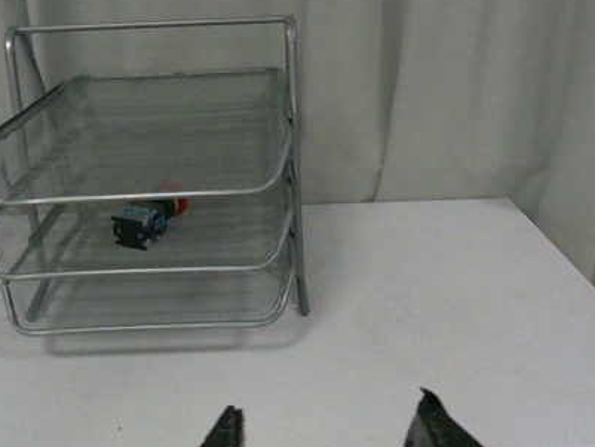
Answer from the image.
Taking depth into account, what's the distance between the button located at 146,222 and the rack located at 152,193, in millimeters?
Estimated: 77 mm.

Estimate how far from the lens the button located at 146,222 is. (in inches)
Approximately 21.5 in.

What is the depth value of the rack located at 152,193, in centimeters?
Roughly 47.7 cm.

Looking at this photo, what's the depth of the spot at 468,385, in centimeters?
Somewhere near 50.0 cm.

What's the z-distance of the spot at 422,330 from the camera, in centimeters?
I'd say 57.0 cm.

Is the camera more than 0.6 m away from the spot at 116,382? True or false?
false

